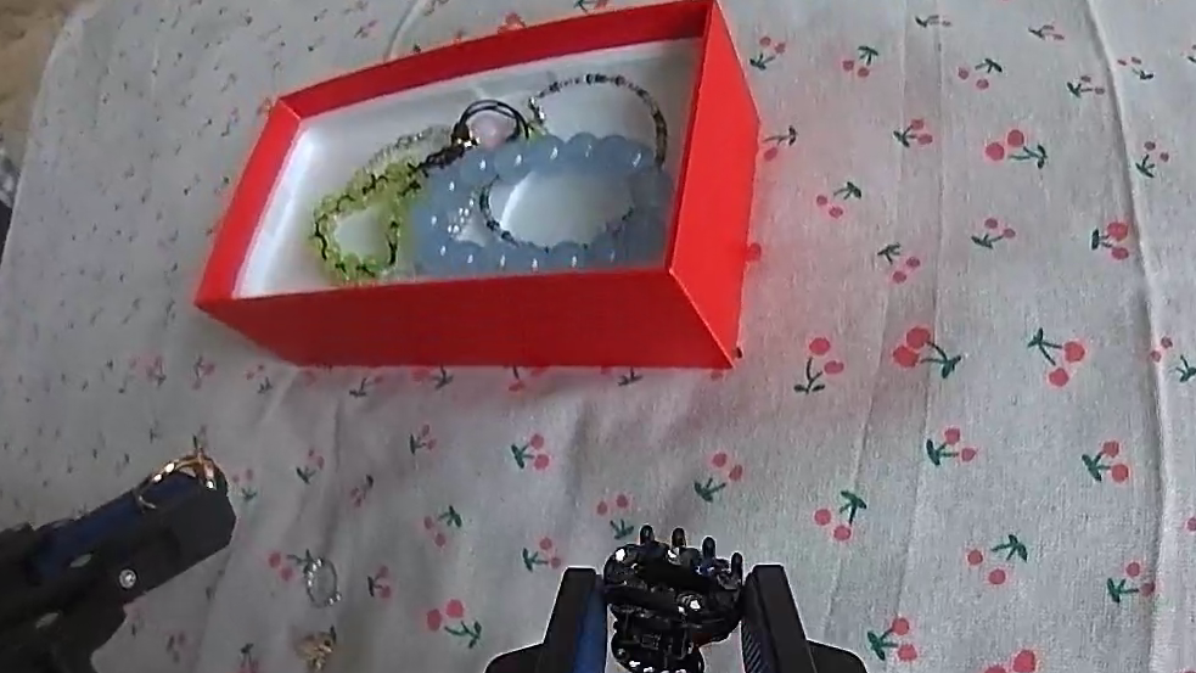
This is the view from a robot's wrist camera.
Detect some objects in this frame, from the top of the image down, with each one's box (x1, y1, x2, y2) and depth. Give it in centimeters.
blue bead bracelet: [408, 134, 673, 276], 21.0 cm
silver ring: [303, 556, 341, 607], 22.5 cm

